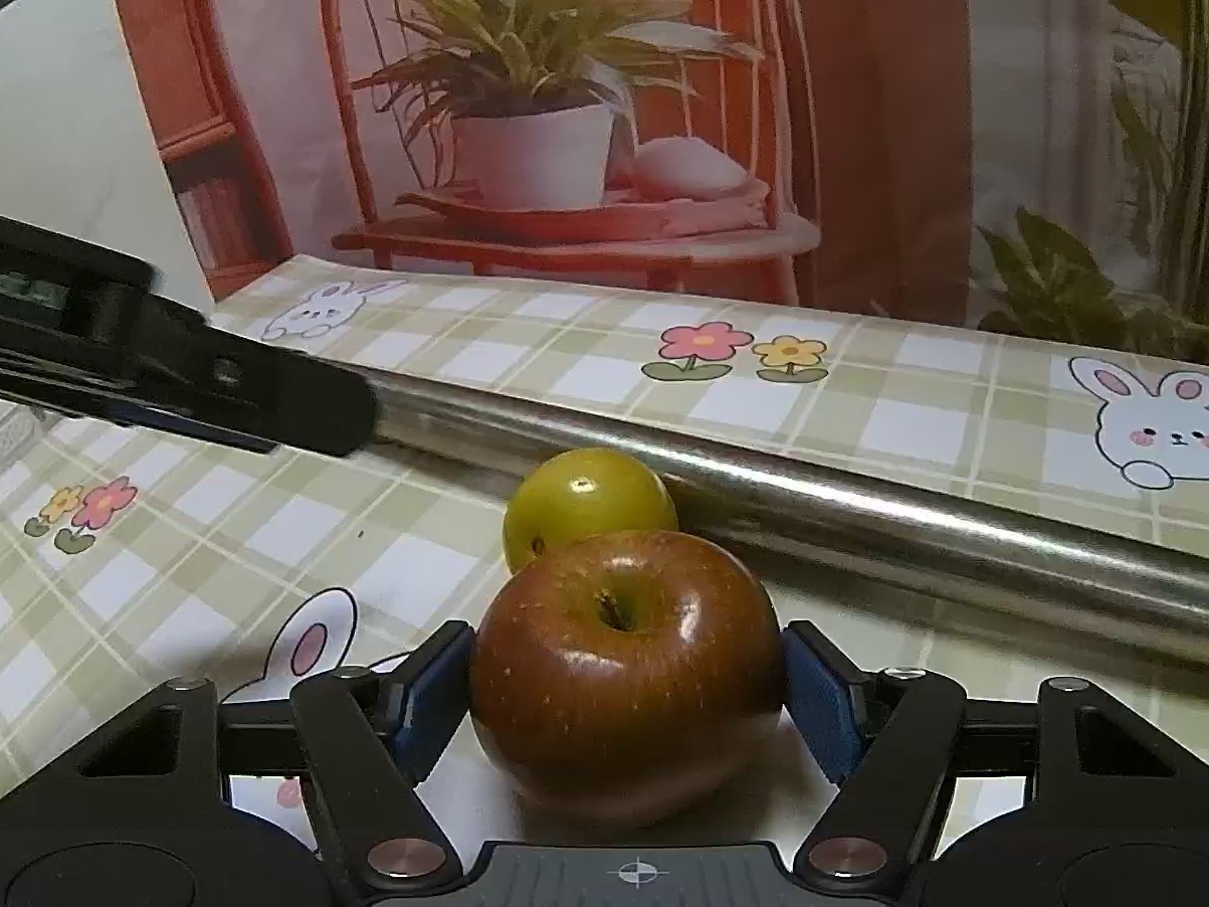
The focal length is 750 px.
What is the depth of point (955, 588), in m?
0.181
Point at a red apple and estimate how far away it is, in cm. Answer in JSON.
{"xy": [626, 682], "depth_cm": 11.7}
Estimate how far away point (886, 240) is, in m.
0.500
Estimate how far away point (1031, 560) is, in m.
0.167
